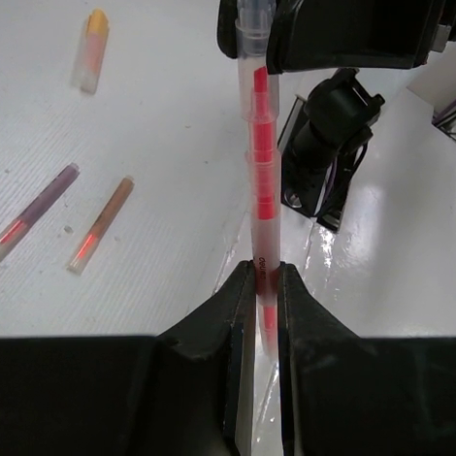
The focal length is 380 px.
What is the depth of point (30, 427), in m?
0.030
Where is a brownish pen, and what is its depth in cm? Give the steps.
Location: (89, 244)
Opposite edges: (73, 271), (130, 177)
Size in pixels = √((130 − 73)² + (271 − 177)²) = 110 px
Actual size ≈ 11.8 cm
Depth = focal length × actual size / size in pixels = 380 × 11.8 / 110 = 40.8 cm
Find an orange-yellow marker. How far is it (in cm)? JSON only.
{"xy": [98, 28], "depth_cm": 46.8}
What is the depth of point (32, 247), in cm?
35.5
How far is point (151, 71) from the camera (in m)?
0.497
